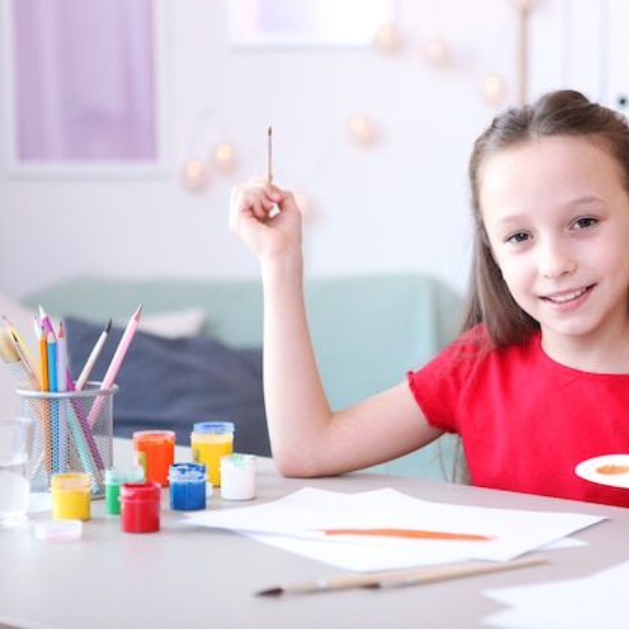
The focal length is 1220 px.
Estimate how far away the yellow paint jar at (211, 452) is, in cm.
134.6
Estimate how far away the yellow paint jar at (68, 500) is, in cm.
115.2
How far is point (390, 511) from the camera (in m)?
1.123
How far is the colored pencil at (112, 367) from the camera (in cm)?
129.4
